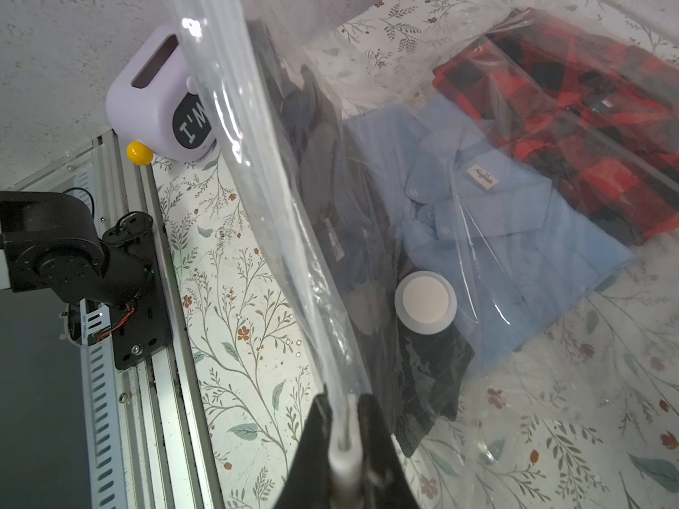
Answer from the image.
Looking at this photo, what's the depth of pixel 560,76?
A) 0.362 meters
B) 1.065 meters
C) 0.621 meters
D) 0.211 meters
A) 0.362 meters
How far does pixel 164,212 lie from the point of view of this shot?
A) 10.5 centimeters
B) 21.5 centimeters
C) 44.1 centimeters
C) 44.1 centimeters
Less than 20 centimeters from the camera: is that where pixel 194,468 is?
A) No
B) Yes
A) No
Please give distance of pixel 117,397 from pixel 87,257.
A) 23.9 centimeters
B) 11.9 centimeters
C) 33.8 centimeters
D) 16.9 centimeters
D) 16.9 centimeters
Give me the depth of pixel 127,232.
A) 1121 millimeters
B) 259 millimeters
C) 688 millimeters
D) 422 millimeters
D) 422 millimeters
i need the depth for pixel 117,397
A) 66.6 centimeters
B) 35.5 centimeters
B) 35.5 centimeters
